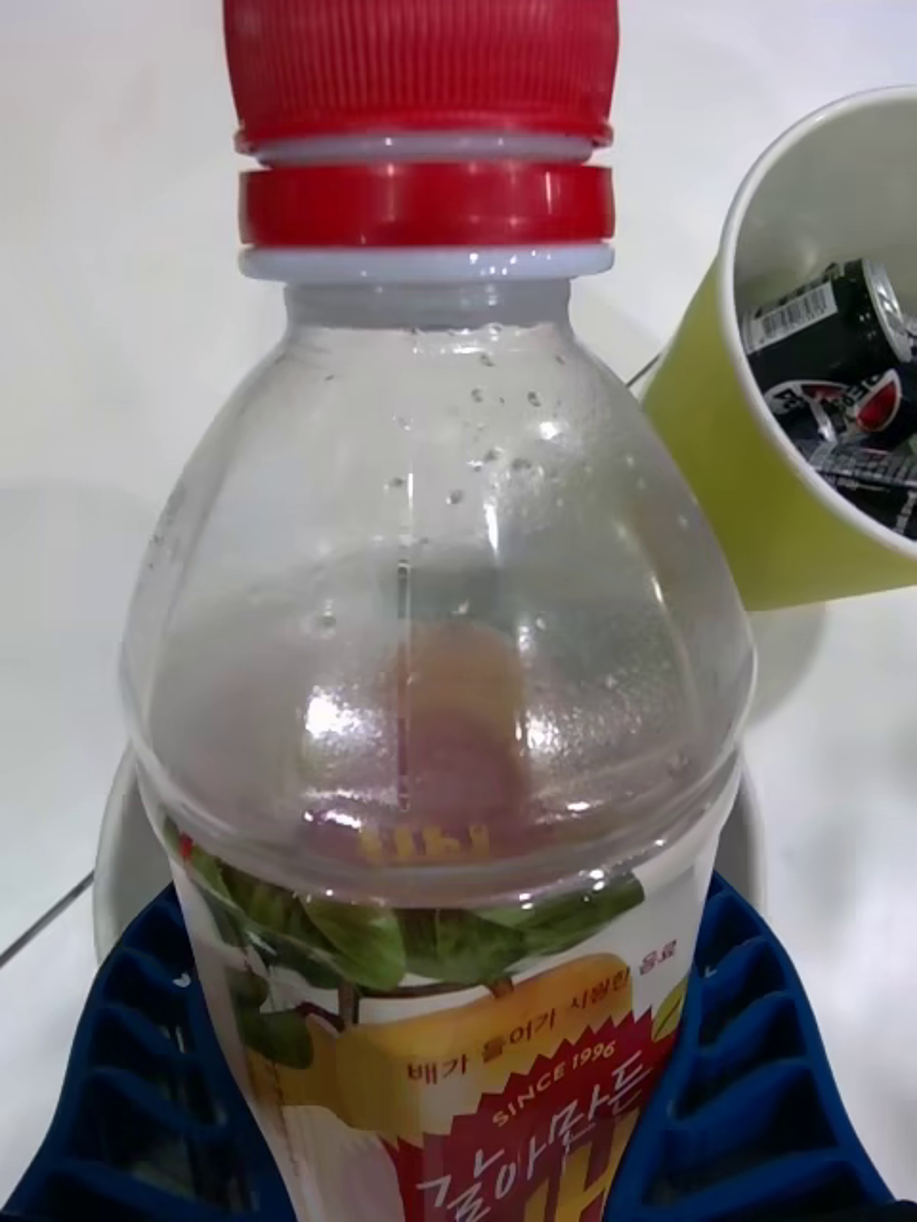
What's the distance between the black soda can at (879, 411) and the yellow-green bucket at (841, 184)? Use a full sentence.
The actual distance between the black soda can at (879, 411) and the yellow-green bucket at (841, 184) is close to 4.1in.

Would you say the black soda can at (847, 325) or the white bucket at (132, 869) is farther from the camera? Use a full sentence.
Given the black soda can at (847, 325) and the white bucket at (132, 869), the farther one from the lens is the white bucket.

